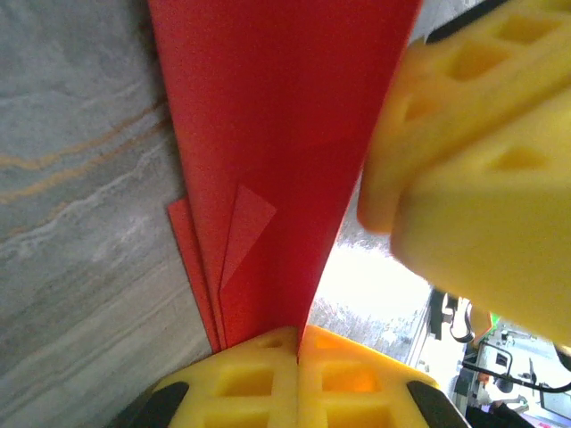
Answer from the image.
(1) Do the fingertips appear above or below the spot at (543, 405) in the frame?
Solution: above
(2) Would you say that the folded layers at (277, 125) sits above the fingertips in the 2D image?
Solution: yes
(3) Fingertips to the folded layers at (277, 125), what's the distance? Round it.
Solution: 0.06 m
